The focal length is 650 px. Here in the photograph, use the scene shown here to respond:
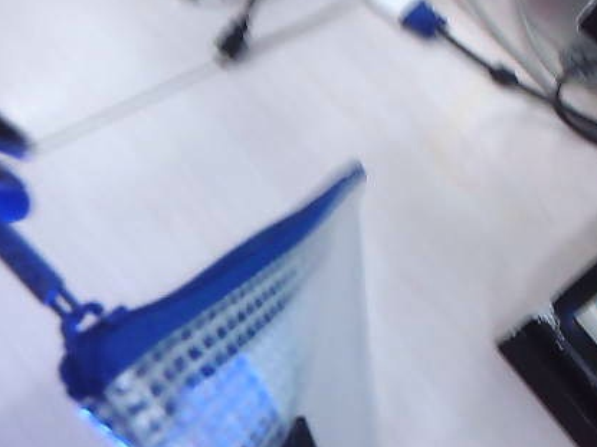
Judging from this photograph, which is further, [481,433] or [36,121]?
[36,121]

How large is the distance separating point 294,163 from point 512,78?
0.760ft

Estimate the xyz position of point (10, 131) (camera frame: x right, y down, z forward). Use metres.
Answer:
(-0.038, -0.012, 0.090)

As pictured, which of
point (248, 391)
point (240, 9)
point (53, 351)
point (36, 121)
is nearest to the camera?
point (248, 391)

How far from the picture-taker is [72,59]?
0.551 m

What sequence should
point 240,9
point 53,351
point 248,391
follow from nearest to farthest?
1. point 248,391
2. point 53,351
3. point 240,9

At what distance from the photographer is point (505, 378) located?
0.483 m

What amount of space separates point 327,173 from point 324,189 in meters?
0.015

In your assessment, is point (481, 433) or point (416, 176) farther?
point (416, 176)

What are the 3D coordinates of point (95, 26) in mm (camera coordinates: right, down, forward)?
(-174, -170, 568)

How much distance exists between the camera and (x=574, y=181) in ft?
1.860

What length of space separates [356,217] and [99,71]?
0.804 feet

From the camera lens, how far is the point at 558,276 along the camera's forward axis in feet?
1.720

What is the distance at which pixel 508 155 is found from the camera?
57.0cm

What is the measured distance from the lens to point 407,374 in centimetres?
47.6

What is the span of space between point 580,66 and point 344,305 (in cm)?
34.2

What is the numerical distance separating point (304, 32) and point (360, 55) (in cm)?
5.6

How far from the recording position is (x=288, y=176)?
0.532 metres

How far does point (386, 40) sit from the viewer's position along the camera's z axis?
0.607 metres

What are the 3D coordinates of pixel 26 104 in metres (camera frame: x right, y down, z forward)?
(-0.212, -0.094, 0.529)

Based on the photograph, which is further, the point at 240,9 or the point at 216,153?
the point at 240,9

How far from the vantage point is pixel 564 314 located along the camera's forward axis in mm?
457

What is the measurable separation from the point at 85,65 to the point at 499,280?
38.2 centimetres
